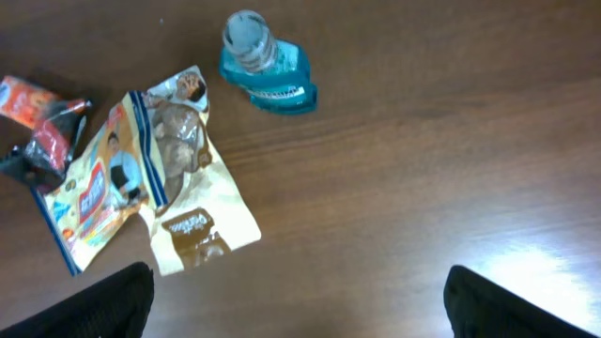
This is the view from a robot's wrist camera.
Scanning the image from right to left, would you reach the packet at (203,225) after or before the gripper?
after
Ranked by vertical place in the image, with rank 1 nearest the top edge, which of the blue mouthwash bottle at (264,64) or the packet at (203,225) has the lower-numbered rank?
the blue mouthwash bottle
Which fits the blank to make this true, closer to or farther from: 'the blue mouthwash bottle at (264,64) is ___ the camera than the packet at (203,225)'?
closer to
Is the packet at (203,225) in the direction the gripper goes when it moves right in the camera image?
no
